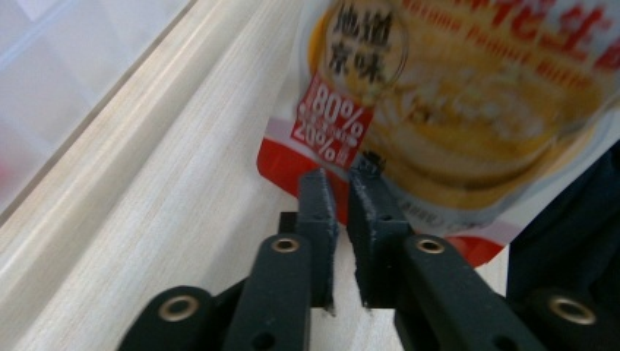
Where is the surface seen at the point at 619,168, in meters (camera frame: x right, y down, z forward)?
(0.250, -0.005, 0.253)

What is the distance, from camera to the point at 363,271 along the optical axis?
0.080 m

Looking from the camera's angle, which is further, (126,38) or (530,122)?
(126,38)

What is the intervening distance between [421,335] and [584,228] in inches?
9.35

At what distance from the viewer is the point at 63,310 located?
0.354 ft

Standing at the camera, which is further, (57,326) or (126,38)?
(126,38)

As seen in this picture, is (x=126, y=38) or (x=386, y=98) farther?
(x=126, y=38)

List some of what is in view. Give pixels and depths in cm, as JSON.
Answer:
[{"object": "spouted pouch", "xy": [468, 103], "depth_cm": 9.4}]

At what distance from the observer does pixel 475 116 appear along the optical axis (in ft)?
0.313

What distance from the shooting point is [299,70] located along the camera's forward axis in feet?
0.305

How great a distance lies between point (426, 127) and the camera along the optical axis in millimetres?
101

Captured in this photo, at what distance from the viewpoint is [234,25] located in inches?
6.78

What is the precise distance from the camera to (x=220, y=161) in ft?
0.456

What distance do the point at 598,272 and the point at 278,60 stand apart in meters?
0.243

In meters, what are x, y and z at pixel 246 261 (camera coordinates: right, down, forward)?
(-0.024, 0.034, 0.124)

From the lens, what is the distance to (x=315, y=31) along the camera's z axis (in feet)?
0.282

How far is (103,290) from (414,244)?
0.109 metres
